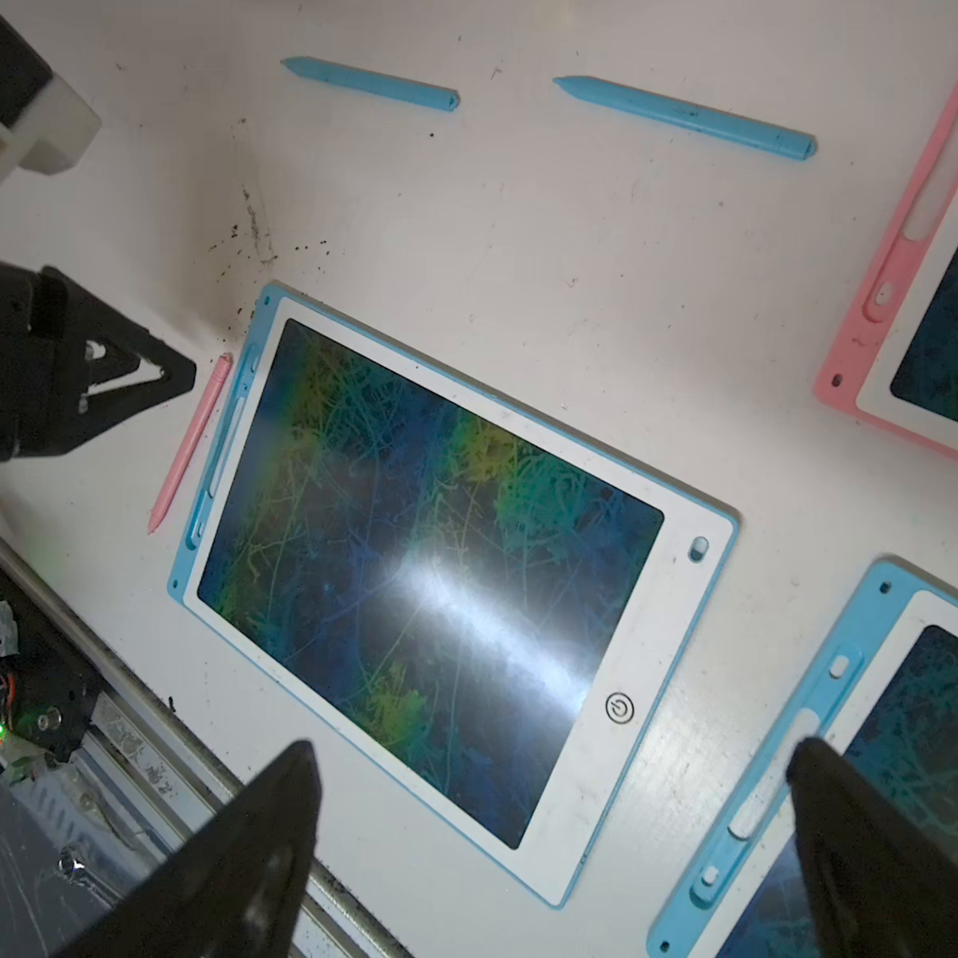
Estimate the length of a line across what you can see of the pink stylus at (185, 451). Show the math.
Physical size ~ 12.5 cm
Endpoints: (149, 533), (229, 353)
Apparent size = sqrt((229 - 149)**2 + (533 - 353)**2) = 197 px
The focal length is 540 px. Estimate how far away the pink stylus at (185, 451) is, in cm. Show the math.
Depth = focal length * physical size / apparent size = 540 * 12.5 / 197 = 34.3 cm
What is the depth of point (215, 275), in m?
0.326
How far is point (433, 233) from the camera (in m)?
0.274
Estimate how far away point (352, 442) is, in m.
0.289
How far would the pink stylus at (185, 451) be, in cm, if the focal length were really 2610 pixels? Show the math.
Depth = focal length * physical size / apparent size = 2610 * 12.5 / 197 = 165.6 cm
